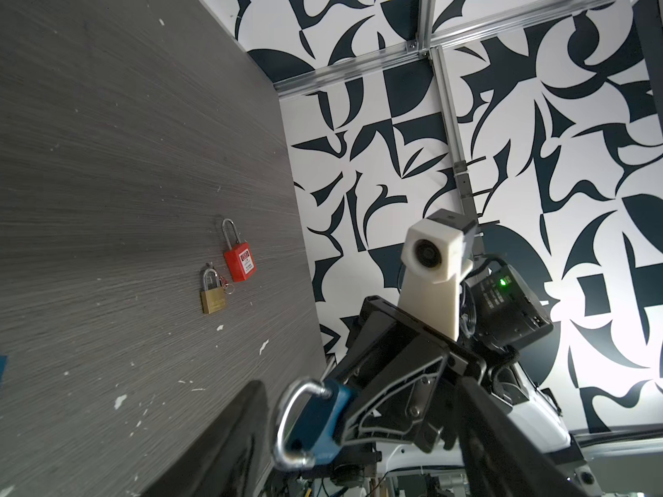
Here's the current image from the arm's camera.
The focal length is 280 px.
Which has the larger depth value, the blue padlock seen at 316,423 or point 606,342?
point 606,342
What's the z-distance of point 88,243 from the camera?
255 mm
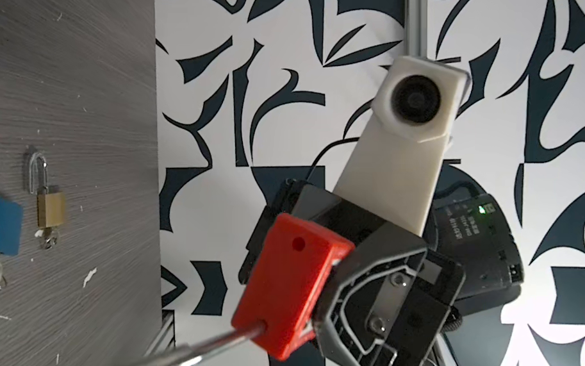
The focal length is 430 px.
Which has the larger depth value, the small brass padlock seen at 50,208 or the red padlock seen at 292,282?
the small brass padlock
What's the z-distance of point 301,175 from the camera?
794 mm
